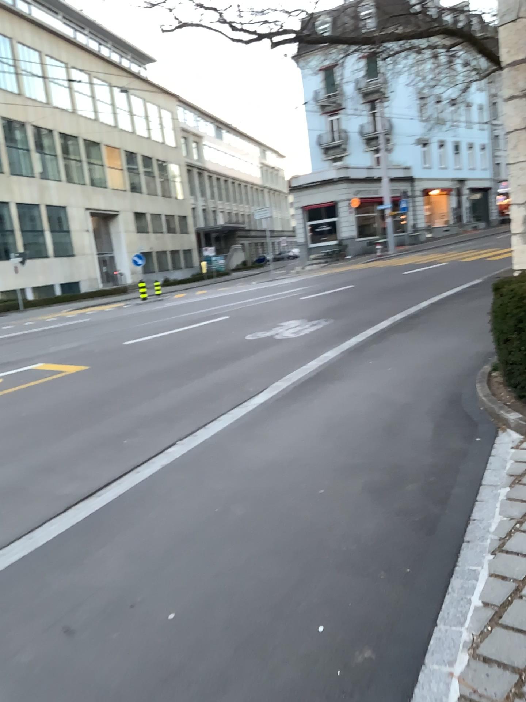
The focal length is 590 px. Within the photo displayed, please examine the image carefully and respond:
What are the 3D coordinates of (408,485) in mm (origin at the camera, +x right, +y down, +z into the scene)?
(853, 826, 3414)

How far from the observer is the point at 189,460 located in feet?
15.0

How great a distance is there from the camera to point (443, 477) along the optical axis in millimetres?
3434

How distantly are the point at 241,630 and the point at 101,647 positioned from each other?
0.58m

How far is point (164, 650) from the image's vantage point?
232 cm

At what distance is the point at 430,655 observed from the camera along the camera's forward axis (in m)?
2.05

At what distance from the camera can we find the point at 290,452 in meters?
4.32

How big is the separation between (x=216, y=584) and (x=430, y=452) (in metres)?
1.77

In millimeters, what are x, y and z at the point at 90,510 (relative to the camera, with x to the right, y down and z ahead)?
(-1164, 1132, 3984)

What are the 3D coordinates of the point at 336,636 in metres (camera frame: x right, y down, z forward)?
(0.29, 1.11, 2.22)

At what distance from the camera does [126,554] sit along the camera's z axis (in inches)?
126

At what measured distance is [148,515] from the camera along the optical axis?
3.67 metres

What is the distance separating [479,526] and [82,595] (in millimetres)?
1955

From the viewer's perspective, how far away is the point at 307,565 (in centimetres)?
276

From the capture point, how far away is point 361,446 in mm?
4168

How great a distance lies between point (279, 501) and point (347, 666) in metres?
1.47
